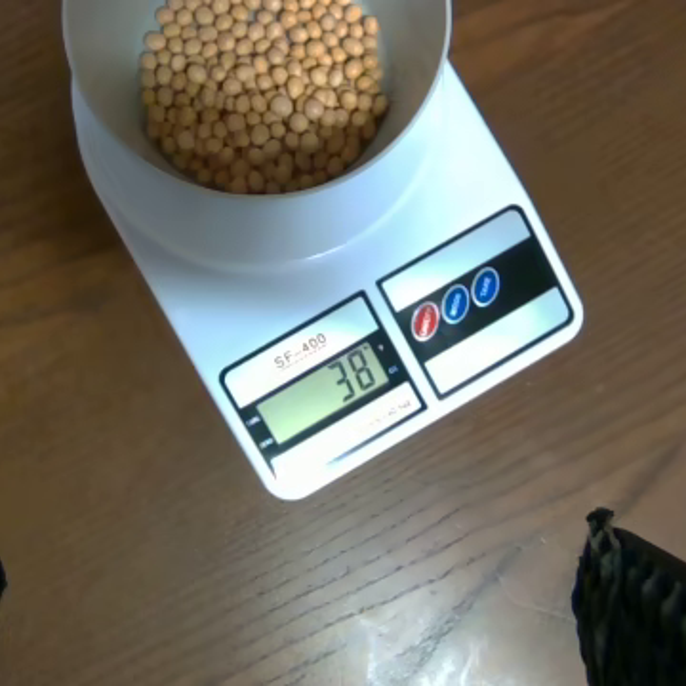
1. I need the approach-axis distance from the fingertips to the pale bowl @ (246, 227).
A. 0.142 meters
B. 0.309 meters
A. 0.142 meters
2. what's the in-plane offset to the pale bowl @ (246, 227) from the tool tip's line
Left 0.015 meters / up 0.013 meters
3. left or right for the white scale @ (486, 353)
A. left
B. right
B. right
4. how far till the fingertips are even with the white scale @ (486, 353)
A. 0.158 meters
B. 0.079 meters
A. 0.158 meters
